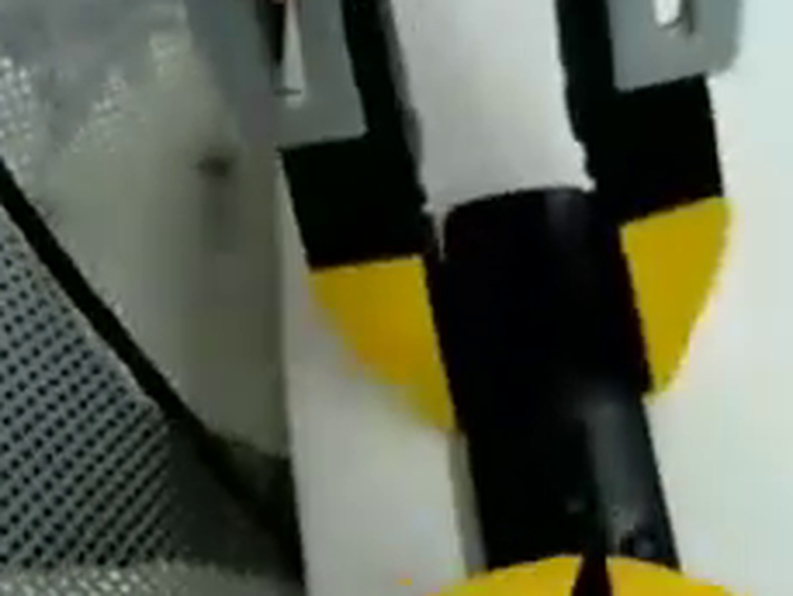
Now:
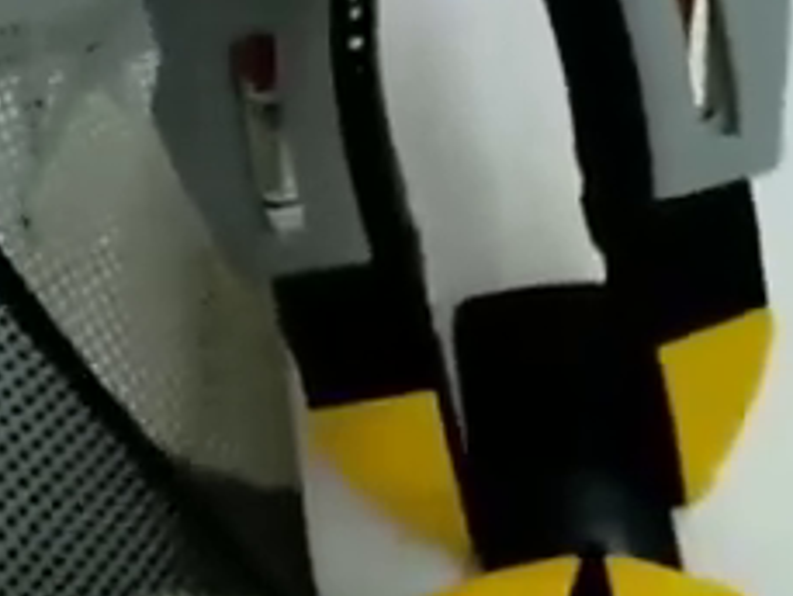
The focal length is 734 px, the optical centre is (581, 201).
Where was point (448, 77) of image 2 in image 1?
[454, 38]
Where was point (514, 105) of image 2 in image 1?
[516, 63]
